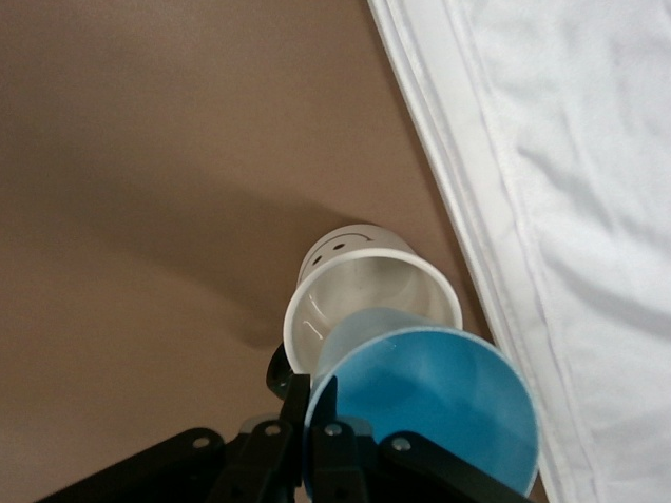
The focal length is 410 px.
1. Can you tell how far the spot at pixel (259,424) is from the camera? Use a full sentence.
The estimated depth of the spot at pixel (259,424) from the camera is 0.120 m.
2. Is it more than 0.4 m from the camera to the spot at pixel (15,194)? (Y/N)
N
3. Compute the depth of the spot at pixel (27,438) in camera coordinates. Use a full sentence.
The spot at pixel (27,438) lies at roughly 0.313 m from the camera.
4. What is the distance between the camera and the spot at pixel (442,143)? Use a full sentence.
The range from the camera to the spot at pixel (442,143) is 0.254 m.
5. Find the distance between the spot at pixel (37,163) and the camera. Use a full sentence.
The spot at pixel (37,163) appears at a camera distance of 0.265 m.
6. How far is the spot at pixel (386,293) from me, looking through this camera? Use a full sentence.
The depth of the spot at pixel (386,293) is 0.285 m.
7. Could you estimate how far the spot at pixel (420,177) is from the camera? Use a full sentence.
From where the picture was taken, the spot at pixel (420,177) is about 0.268 m away.
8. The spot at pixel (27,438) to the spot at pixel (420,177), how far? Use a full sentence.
The distance from the spot at pixel (27,438) to the spot at pixel (420,177) is 0.352 m.
